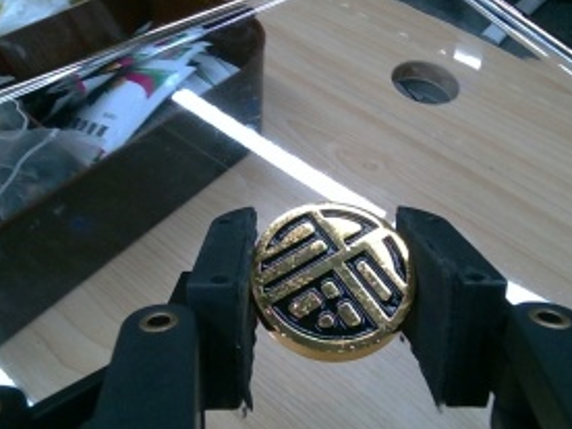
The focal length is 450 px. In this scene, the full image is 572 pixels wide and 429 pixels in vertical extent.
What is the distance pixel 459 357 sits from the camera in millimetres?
74

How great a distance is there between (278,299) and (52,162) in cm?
15.0

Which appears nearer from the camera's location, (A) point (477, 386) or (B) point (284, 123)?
(A) point (477, 386)

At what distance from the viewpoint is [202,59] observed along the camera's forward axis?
0.260 metres

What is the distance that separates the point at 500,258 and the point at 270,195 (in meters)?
0.131

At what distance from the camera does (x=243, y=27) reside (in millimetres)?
260

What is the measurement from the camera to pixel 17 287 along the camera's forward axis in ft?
0.615

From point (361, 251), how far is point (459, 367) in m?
0.027

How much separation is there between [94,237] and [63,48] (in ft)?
0.463

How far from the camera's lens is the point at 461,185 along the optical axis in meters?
0.272

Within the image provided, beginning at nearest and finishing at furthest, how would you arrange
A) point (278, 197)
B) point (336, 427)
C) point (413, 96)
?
1. point (336, 427)
2. point (278, 197)
3. point (413, 96)

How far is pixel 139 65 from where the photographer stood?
258 mm

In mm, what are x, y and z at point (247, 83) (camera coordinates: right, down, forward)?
(-20, -68, 236)

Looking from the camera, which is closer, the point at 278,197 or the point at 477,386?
the point at 477,386

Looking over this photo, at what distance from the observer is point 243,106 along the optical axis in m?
0.245

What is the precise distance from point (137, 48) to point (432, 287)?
9.26 inches

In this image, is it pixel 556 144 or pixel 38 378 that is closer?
pixel 38 378

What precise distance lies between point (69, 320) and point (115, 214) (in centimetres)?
5.3

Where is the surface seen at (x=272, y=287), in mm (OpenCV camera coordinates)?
(-3, 14, 87)

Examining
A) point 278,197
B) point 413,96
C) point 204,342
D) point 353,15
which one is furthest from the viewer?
point 353,15

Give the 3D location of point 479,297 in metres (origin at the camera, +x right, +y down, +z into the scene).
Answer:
(0.031, 0.013, 0.071)

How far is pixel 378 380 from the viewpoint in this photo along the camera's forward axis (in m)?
0.202

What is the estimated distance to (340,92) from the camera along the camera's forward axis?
0.317 metres
